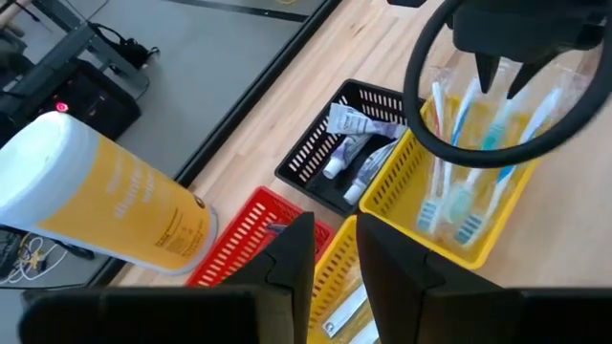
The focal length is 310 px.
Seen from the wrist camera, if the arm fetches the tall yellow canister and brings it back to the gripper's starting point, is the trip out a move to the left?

yes

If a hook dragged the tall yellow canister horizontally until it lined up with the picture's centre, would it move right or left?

right

